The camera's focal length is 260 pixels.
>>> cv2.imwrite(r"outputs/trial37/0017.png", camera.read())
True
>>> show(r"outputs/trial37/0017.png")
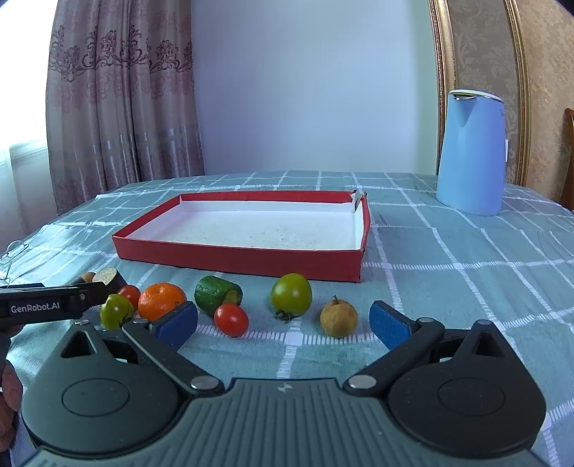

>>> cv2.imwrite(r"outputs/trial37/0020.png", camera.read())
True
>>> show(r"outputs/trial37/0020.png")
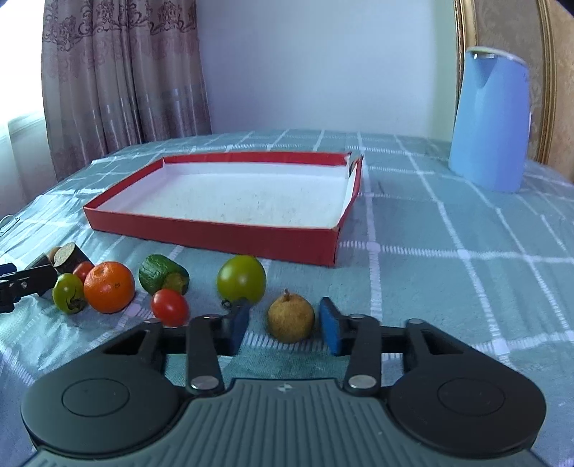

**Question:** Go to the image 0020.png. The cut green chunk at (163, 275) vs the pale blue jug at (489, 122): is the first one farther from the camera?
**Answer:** no

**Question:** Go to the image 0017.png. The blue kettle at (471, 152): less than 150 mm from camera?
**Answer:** no

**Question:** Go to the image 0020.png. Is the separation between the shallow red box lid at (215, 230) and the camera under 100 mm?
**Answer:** no

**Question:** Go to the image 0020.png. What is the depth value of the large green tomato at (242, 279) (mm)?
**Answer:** 170

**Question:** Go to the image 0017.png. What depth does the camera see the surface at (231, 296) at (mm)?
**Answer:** 213

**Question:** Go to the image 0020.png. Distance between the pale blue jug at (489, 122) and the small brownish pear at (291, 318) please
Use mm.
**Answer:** 411

